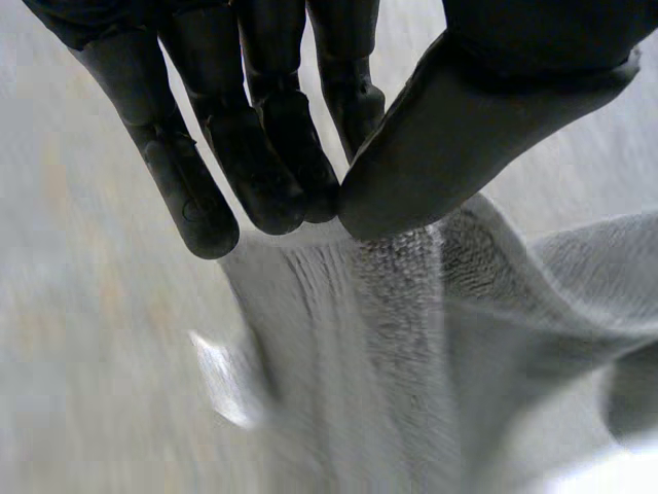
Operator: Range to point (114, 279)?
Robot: approx. 19.5 inches
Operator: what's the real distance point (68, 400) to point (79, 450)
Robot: approx. 2.3 inches
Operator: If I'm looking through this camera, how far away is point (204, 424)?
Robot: approx. 20.2 inches
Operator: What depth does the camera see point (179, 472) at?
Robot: approx. 19.5 inches
